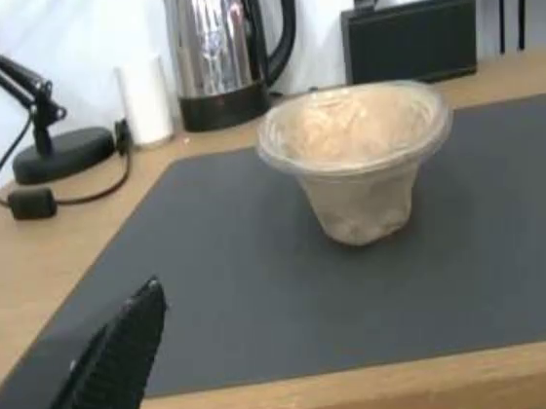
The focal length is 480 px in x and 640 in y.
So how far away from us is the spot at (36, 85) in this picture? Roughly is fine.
roughly 72 cm
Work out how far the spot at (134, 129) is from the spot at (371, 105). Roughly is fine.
roughly 42 cm
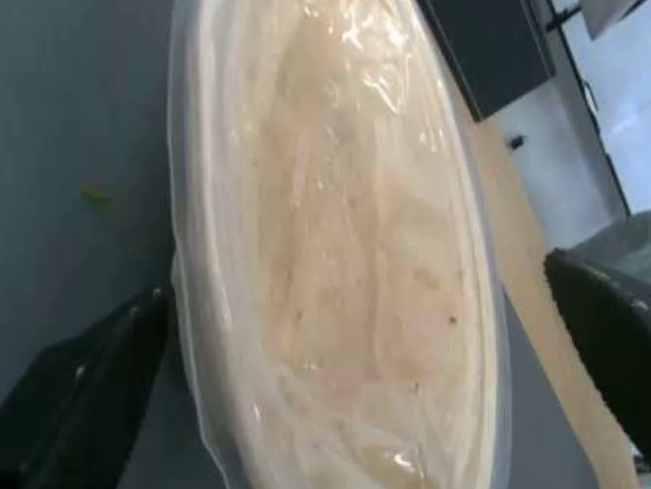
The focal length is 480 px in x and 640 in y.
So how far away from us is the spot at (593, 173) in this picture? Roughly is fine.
roughly 268 cm
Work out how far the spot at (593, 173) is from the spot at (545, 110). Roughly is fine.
roughly 38 cm
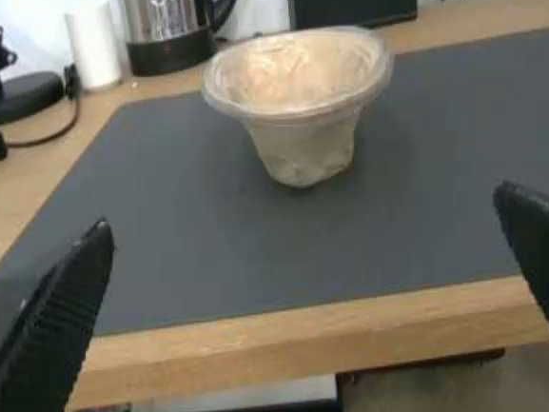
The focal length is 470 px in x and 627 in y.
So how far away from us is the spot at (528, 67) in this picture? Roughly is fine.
roughly 49 cm
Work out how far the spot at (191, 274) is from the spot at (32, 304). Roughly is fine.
roughly 20 cm
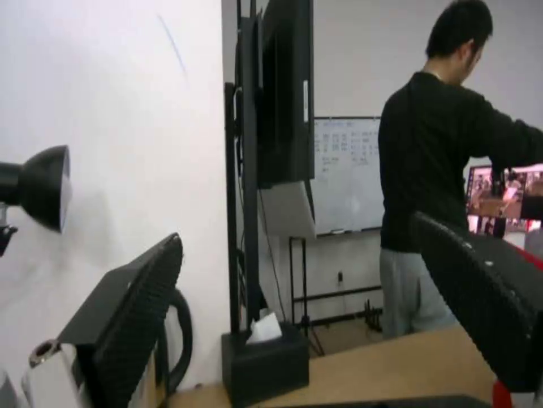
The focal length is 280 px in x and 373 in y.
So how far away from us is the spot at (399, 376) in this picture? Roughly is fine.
roughly 71 cm
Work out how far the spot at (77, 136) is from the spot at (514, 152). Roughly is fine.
roughly 137 cm
